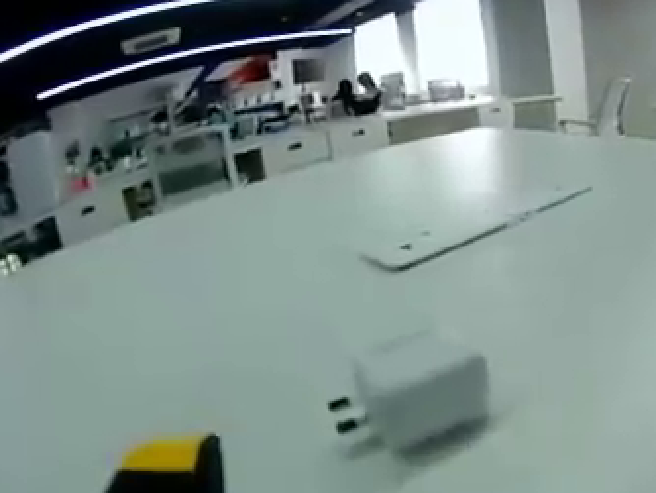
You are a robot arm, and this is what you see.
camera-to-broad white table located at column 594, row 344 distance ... 179 millimetres.
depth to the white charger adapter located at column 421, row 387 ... 145 millimetres.
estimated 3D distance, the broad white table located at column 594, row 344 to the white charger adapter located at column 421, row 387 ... 108 millimetres.
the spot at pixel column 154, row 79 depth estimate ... 6245 millimetres.
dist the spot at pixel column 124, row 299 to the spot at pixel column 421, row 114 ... 2786 millimetres.
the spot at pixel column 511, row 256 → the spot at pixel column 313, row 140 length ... 2113 millimetres.
